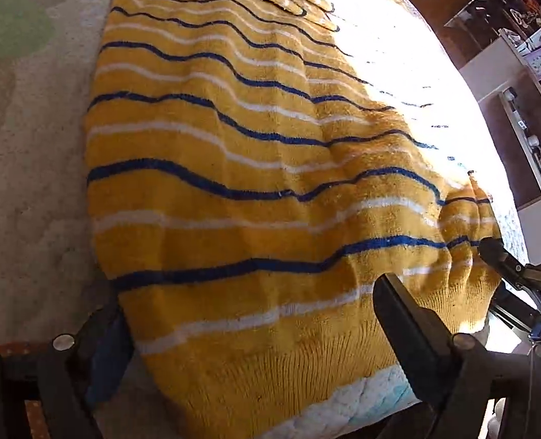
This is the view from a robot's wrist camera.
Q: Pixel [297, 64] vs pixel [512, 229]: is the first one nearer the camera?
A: Yes.
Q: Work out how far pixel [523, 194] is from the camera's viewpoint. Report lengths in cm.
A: ~116.6 cm.
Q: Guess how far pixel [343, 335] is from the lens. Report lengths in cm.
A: ~13.0 cm.
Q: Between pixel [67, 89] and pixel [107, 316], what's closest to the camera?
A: Pixel [107, 316].
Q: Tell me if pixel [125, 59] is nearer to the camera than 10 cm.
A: No.
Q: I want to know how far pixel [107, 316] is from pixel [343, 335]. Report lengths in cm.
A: ~9.7 cm.
